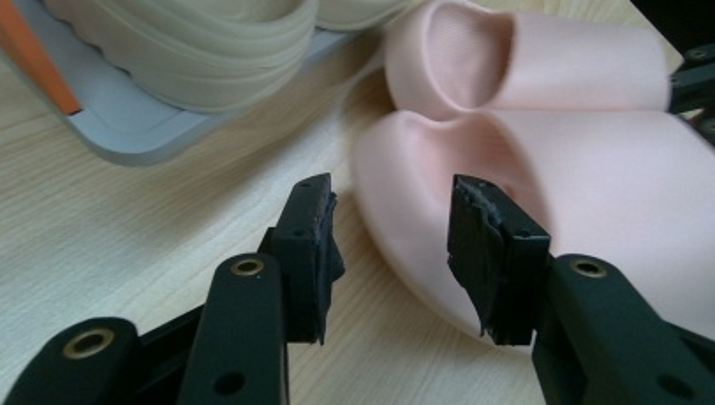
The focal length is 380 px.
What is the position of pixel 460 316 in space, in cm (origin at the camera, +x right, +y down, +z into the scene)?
(4.1, 4.6, 15.4)

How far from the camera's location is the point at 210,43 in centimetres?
14.1

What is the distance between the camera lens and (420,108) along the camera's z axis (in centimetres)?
21.0

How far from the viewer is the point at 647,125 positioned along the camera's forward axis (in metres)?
0.171

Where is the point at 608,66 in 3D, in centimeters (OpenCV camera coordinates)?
(12.7, -6.9, 19.3)

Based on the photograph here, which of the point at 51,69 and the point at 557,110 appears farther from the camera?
the point at 557,110

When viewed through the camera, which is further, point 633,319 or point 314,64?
point 314,64

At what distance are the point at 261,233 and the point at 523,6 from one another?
32.2cm

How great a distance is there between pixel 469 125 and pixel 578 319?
129 millimetres

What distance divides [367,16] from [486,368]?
201 mm

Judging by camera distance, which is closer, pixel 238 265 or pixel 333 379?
pixel 238 265

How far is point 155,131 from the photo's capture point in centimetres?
16.6

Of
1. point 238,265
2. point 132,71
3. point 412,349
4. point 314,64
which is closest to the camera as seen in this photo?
point 238,265

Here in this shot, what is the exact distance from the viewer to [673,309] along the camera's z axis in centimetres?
13.4

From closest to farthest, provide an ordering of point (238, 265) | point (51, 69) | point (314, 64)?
1. point (238, 265)
2. point (51, 69)
3. point (314, 64)

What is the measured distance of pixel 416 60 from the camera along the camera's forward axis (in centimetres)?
20.6

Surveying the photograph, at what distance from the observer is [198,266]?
16.2 centimetres

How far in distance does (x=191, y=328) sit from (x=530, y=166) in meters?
0.136

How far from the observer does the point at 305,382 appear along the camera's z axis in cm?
16.2

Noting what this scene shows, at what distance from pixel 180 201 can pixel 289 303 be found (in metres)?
0.113

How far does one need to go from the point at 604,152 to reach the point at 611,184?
0.59 inches

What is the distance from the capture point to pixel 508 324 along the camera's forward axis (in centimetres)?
8.2

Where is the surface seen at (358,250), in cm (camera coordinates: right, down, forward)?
(0.0, 2.5, 19.4)
